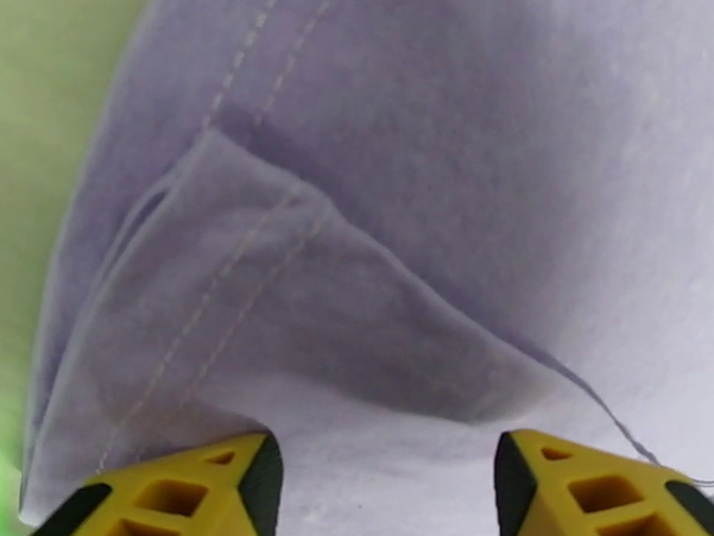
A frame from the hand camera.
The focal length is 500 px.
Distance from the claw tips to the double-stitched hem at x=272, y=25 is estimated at 8.1 cm.
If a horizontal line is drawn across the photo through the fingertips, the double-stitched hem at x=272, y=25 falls above it.
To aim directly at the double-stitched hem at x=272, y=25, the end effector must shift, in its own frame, up.
